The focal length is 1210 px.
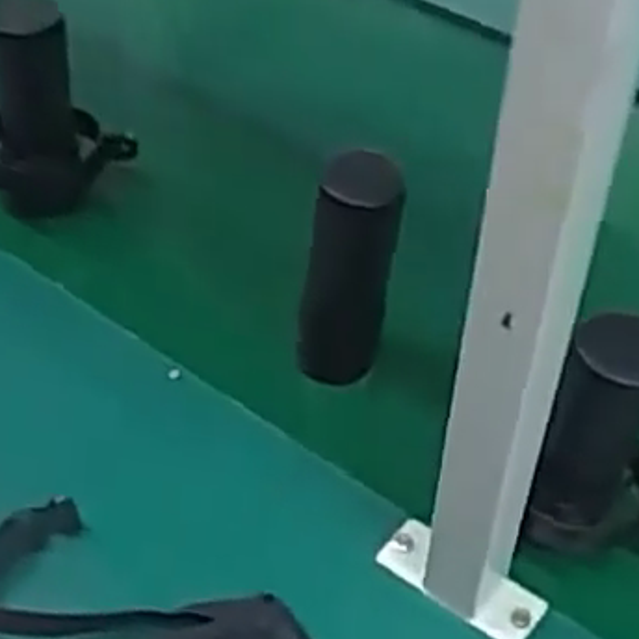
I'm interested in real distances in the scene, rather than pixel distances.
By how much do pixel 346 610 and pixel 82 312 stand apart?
0.318 m

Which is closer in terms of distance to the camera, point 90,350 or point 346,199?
point 346,199

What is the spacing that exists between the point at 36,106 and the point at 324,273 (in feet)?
0.923

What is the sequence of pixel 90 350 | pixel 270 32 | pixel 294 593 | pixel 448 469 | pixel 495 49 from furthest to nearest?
pixel 270 32 > pixel 495 49 > pixel 90 350 > pixel 294 593 > pixel 448 469

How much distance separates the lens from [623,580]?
75.5 centimetres

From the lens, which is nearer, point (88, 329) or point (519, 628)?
point (519, 628)

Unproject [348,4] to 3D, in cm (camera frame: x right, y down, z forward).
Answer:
(3.0, -33.8, 132.9)

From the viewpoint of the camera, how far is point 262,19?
144.7cm

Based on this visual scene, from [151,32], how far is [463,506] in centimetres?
112.0

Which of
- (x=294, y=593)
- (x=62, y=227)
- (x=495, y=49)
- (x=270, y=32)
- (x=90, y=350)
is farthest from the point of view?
(x=270, y=32)

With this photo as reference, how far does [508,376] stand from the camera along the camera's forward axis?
0.582 meters

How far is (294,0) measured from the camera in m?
1.371

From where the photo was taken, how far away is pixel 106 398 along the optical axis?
0.845 meters

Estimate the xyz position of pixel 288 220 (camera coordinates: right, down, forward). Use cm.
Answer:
(-2.4, -7.7, 94.6)

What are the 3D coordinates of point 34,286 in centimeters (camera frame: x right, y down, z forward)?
(-21.8, -2.5, 91.6)

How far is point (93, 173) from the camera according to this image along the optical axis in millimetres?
994

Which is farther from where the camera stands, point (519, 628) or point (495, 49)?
point (495, 49)

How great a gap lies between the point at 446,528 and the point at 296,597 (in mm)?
108

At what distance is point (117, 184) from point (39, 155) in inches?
3.05

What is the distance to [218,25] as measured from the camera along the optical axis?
4.976 ft

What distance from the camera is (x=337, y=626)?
2.340 ft

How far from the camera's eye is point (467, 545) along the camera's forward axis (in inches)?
26.99

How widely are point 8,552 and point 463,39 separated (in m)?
0.775
